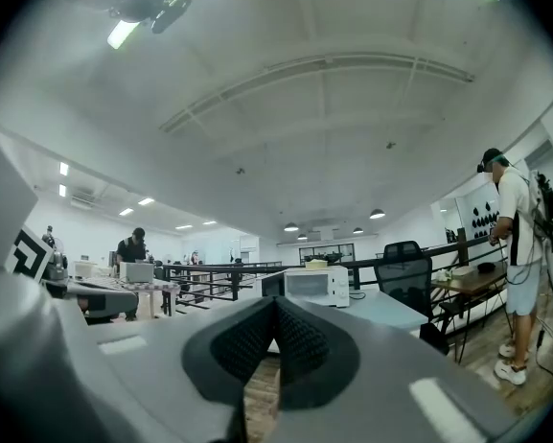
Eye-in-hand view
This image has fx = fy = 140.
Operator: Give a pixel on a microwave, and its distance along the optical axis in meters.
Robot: (316, 285), 1.06 meters
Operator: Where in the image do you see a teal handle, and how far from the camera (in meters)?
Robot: This photo doesn't show any teal handle.
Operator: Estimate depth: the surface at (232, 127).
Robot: 2.85 meters
